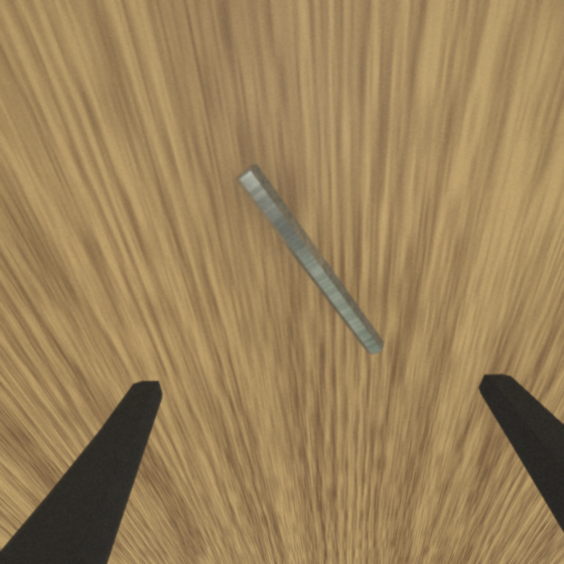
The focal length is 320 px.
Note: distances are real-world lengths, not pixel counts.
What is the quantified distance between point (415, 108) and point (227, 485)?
0.17 metres

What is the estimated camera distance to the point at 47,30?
6.6cm

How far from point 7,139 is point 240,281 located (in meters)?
0.07

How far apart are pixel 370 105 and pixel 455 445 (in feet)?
0.45

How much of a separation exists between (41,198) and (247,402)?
9.2 centimetres

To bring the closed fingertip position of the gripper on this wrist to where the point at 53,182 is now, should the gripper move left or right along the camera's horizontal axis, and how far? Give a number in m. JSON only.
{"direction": "left", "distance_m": 0.068}

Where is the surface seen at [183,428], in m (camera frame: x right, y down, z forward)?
(-0.040, 0.060, 0.132)

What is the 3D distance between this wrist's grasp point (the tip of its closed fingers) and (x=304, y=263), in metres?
0.03

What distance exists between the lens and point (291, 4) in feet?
0.21

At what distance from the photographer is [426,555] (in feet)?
0.63

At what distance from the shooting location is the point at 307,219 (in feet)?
0.28

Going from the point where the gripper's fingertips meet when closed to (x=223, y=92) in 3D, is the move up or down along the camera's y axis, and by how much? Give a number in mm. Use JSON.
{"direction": "up", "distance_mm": 69}

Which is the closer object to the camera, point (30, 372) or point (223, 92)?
point (223, 92)

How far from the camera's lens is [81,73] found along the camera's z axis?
7.0 cm

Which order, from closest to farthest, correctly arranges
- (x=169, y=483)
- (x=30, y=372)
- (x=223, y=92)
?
(x=223, y=92) → (x=30, y=372) → (x=169, y=483)

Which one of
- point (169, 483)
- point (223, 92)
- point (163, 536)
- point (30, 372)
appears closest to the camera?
point (223, 92)

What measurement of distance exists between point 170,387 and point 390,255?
90 mm

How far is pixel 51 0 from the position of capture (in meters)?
0.06

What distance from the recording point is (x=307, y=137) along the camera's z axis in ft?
0.25

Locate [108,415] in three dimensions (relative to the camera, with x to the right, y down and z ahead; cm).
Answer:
(-6.9, 5.3, 12.8)

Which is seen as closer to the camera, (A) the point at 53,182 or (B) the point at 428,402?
(A) the point at 53,182

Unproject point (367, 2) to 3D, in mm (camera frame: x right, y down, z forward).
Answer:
(17, -55, 64)

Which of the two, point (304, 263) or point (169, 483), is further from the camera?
point (169, 483)

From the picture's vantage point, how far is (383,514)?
167mm

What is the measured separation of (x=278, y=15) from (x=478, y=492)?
20.3 cm

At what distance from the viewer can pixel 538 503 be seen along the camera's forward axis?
0.16m

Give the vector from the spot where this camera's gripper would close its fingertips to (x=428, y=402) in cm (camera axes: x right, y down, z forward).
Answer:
(4.5, 1.9, 3.7)
